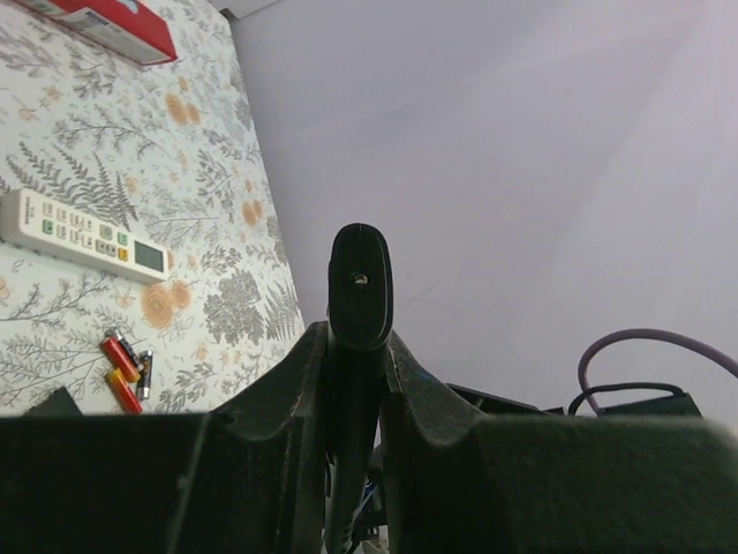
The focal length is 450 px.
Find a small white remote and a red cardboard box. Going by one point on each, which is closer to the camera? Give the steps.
Small white remote: at (42, 224), depth ≈ 31.0 cm
Red cardboard box: at (123, 25), depth ≈ 41.7 cm
Comparison: 31.0 < 41.7
Answer: small white remote
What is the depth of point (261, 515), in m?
0.05
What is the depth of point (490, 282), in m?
0.78
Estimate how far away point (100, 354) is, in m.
0.36
